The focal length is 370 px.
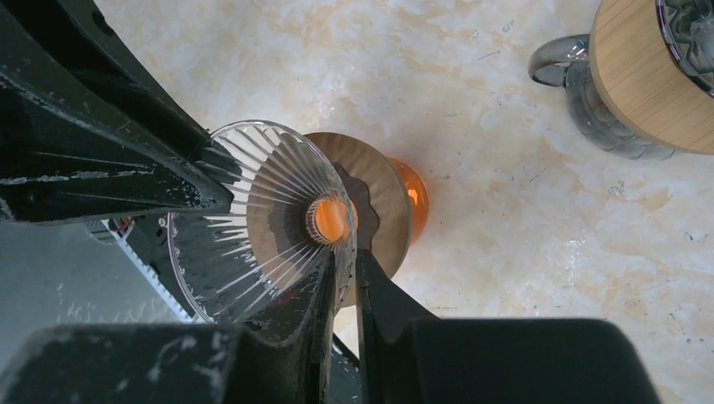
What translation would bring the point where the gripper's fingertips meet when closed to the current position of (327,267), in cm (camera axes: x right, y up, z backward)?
(-0.6, 0.0, 3.0)

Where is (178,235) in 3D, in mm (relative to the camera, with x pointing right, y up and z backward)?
(-84, -14, -170)

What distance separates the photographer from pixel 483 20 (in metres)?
0.30

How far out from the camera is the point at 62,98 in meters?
0.11

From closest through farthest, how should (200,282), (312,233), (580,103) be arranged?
(200,282) → (312,233) → (580,103)

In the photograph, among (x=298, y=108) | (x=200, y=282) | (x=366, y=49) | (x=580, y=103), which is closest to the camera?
(x=200, y=282)

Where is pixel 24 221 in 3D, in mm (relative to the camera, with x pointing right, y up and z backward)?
(-128, -7, -139)

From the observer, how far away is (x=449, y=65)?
31.1 cm

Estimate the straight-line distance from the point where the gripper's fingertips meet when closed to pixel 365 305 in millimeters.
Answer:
60

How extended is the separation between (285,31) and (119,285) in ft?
1.21

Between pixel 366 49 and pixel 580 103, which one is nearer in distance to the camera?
pixel 580 103

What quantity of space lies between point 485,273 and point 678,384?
15.8cm

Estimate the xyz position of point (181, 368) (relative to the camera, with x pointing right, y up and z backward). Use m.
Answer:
(-0.015, -0.014, -0.031)

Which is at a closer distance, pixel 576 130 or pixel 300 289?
pixel 300 289

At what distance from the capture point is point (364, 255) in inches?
5.25

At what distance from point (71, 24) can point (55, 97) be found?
0.04 metres

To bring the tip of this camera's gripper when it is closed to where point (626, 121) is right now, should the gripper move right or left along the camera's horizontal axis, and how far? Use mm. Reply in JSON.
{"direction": "right", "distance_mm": 144}

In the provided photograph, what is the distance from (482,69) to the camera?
0.993 ft

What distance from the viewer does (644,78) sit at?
17.8 centimetres

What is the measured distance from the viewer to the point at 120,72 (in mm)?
139

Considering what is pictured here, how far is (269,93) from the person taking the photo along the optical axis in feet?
1.22

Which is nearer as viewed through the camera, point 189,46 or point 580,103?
point 580,103

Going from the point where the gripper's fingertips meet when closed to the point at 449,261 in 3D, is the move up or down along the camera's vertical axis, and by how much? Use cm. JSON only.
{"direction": "down", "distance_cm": 3.0}

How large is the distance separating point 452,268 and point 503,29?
0.20m

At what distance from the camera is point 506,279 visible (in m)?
0.31

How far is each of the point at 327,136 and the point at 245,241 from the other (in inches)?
2.83

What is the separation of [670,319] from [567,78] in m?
0.20
